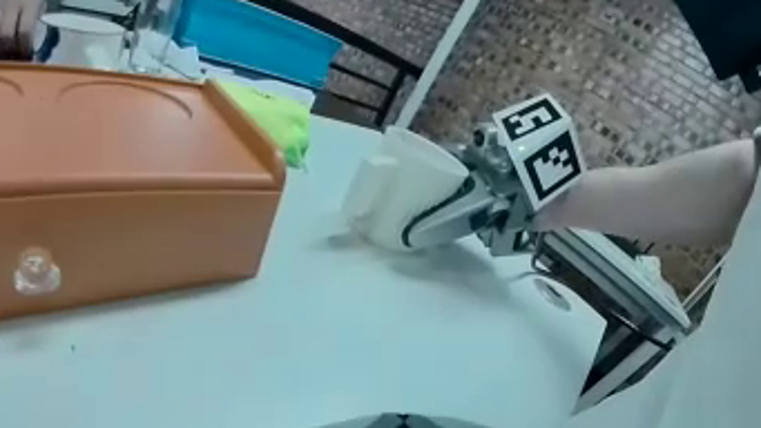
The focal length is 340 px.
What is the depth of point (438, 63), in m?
2.097
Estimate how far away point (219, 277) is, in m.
0.185
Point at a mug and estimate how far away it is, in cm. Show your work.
Pixel: (407, 174)
Opposite edges: (363, 163), (426, 209)
Size in pixels = sqrt((426 - 363)**2 + (209 - 163)**2) = 78 px
Actual size ~ 6.8 cm
Distance from the camera = focal length * actual size / size in pixels = 340 * 6.8 / 78 = 29.6 cm
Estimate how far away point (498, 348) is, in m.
0.279
